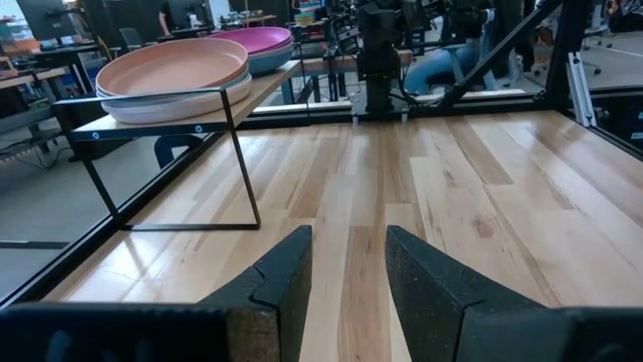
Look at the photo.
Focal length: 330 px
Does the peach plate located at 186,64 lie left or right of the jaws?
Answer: Left
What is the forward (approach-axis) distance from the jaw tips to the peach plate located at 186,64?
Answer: 38.0 centimetres
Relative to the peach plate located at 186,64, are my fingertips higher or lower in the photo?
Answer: Lower
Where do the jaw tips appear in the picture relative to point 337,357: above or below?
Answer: Above
